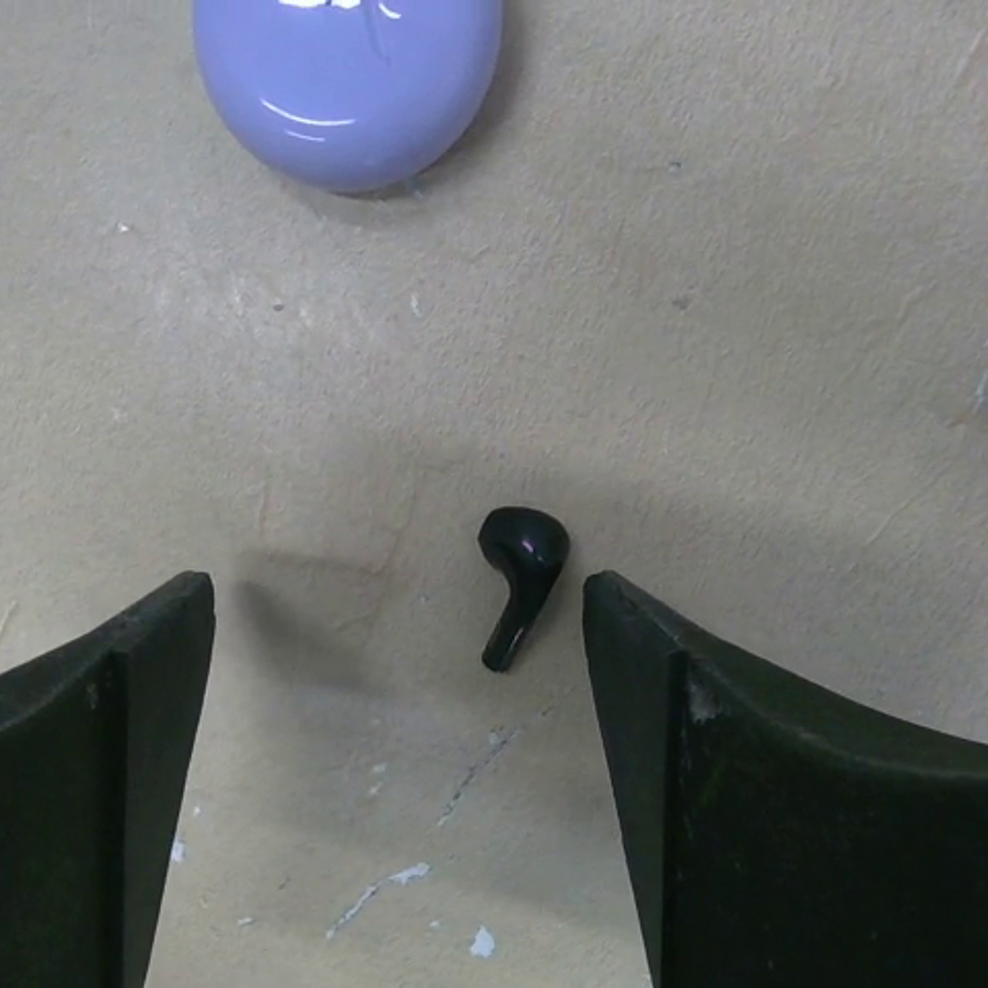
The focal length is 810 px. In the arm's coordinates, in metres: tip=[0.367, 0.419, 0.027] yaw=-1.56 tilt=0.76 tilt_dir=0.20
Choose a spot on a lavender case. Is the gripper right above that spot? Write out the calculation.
Lavender case: pixel (344, 83)
Where the gripper would land: (406, 579)
Offset right in the image ≈ -0.005 m
Offset up in the image ≈ 0.083 m
Image right, in the arm's axes = (cos(yaw), sin(yaw)) = (cos(-1.56), sin(-1.56)) = (0.011, -1.000)
Image up, in the arm's axes = (-sin(yaw), cos(yaw)) = (1.000, 0.011)
Move = offset right × image right + offset up × image up = -0.005 × (0.011, -1.000) + 0.083 × (1.000, 0.011) = (0.083, 0.006) m
Target = tip + move = (0.367, 0.419) + (0.083, 0.006) = (0.450, 0.425) m
Distance to move = √(0.083² + 0.006²) = 0.083 m
Lined up (within 0.02 m)? 0.083 ≥ 0.02, so no
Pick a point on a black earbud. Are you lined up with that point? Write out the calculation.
Black earbud: pixel (517, 581)
Where the gripper would land: (406, 579)
Offset right in the image ≈ 0.022 m
Offset up in the image ≈ 0.002 m
Image right, in the arm's axes = (cos(yaw), sin(yaw)) = (cos(-1.56), sin(-1.56)) = (0.011, -1.000)
Image up, in the arm's axes = (-sin(yaw), cos(yaw)) = (1.000, 0.011)
Move = offset right × image right + offset up × image up = 0.022 × (0.011, -1.000) + 0.002 × (1.000, 0.011) = (0.002, -0.022) m
Target = tip + move = (0.367, 0.419) + (0.002, -0.022) = (0.369, 0.397) m
Distance to move = √(0.002² + (-0.022)²) = 0.022 m
Lined up (within 0.02 m)? 0.022 ≥ 0.02, so no
